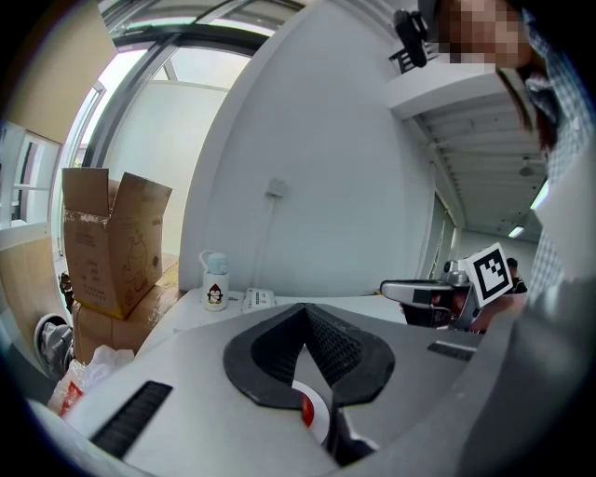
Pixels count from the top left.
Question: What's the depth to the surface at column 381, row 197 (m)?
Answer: 0.958 meters

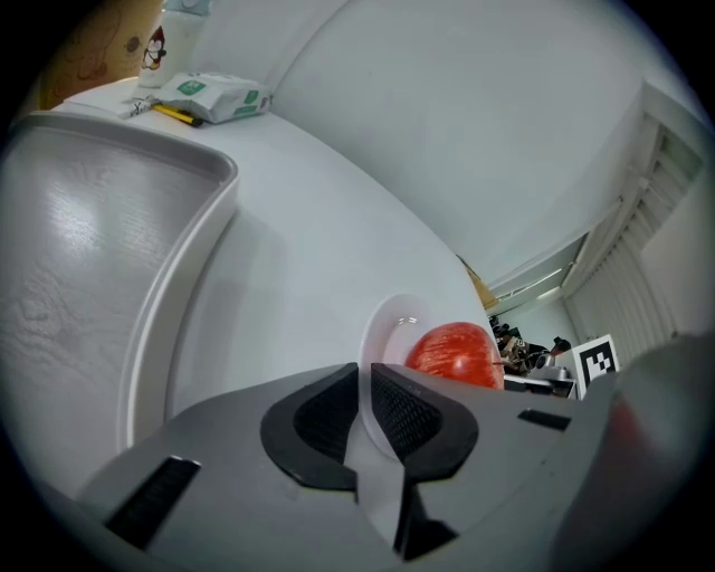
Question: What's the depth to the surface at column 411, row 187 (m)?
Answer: 0.528 meters

